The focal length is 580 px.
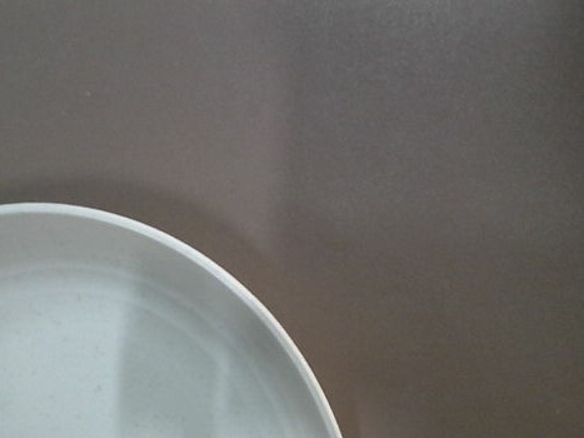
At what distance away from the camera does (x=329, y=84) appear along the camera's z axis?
19.6 centimetres

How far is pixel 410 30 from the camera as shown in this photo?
19.5cm

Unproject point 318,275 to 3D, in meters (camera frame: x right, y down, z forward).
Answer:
(0.009, 0.019, 0.190)

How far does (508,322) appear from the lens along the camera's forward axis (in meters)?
0.181

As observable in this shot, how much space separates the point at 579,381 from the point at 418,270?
0.058 meters

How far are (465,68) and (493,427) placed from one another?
0.373 ft

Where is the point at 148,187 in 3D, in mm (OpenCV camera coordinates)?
(-50, -11, 201)

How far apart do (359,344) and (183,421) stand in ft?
0.207

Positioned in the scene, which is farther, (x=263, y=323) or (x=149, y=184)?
(x=149, y=184)

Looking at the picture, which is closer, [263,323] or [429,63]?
[263,323]

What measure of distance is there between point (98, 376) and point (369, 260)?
0.324 ft

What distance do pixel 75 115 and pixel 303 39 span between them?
0.279 ft

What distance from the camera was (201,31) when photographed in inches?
8.02

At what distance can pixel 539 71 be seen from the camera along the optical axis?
0.618ft

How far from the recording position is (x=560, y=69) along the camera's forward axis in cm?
18.8

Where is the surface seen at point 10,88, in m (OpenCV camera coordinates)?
(-0.103, -0.048, 0.211)

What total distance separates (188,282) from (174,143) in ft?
0.171

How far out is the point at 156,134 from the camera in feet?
0.663

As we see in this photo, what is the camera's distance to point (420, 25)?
19.5 centimetres

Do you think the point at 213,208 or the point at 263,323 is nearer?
the point at 263,323

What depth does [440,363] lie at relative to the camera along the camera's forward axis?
0.182 meters
